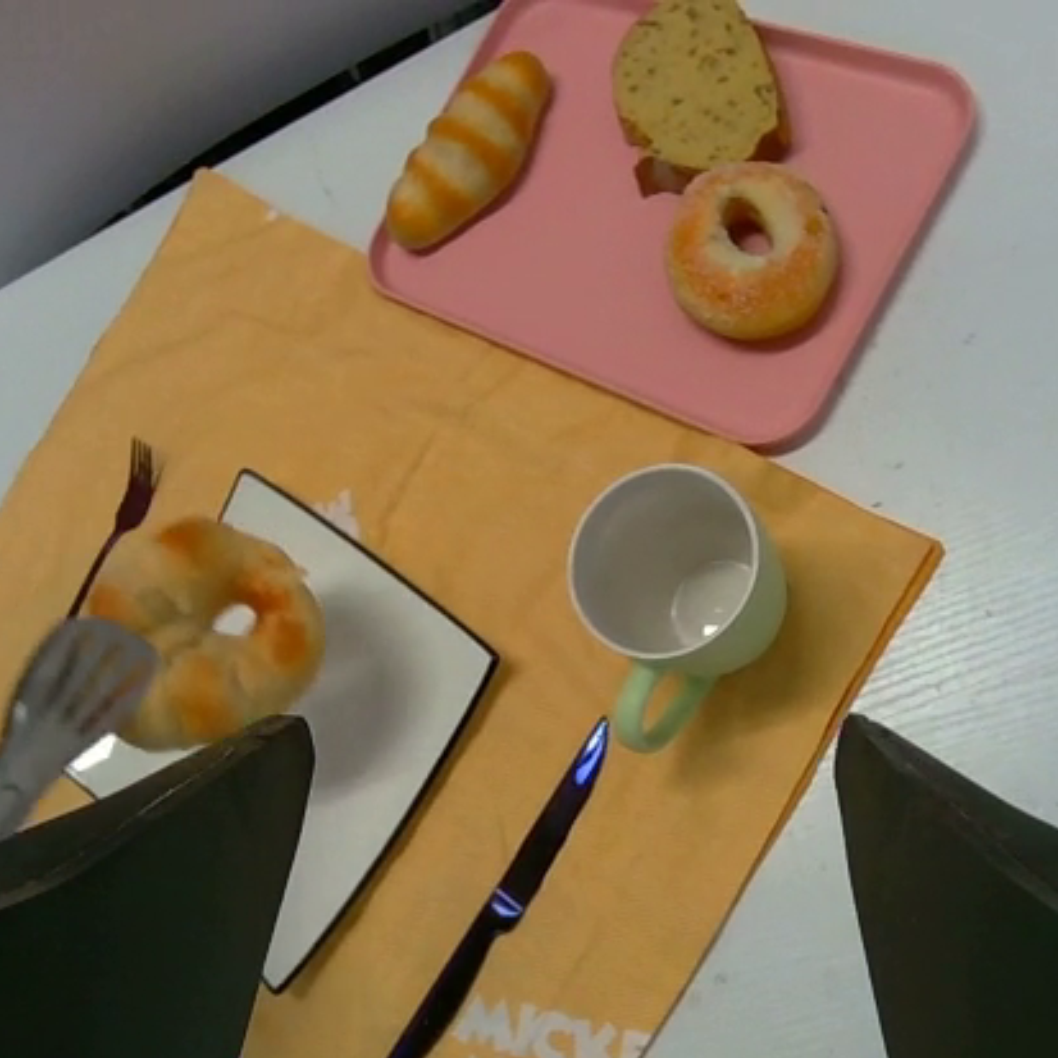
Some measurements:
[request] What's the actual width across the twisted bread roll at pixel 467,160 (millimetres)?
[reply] It measures about 56 millimetres.
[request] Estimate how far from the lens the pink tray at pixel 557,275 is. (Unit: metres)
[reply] Somewhere near 0.569 metres.
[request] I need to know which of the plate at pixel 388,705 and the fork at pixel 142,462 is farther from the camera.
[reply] I think the fork.
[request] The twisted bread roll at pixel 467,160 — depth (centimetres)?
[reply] That's 56.9 centimetres.
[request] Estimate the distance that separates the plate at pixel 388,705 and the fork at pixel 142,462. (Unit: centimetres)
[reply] Straight line: 26.4 centimetres.
